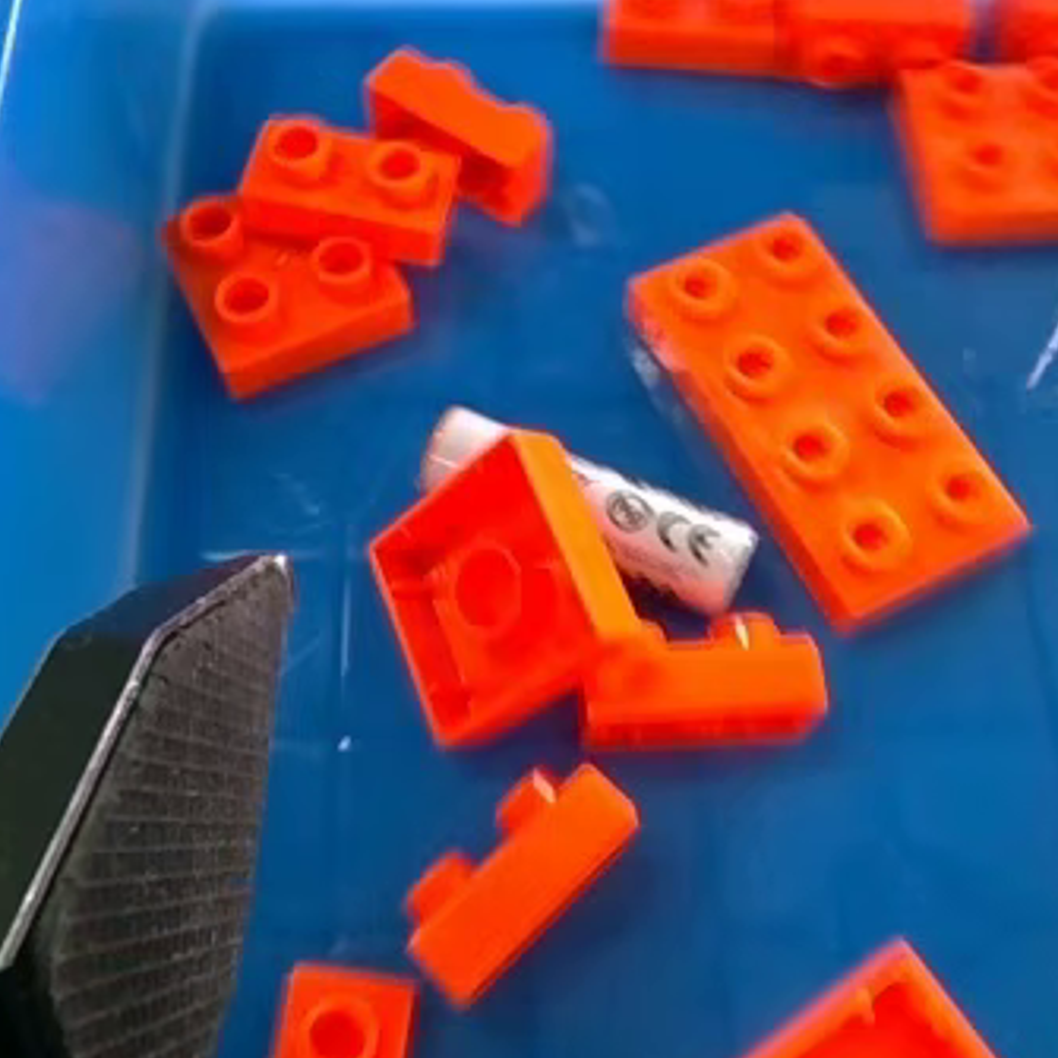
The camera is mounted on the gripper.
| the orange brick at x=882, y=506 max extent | 6 cm. |
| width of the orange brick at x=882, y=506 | 3 cm. |
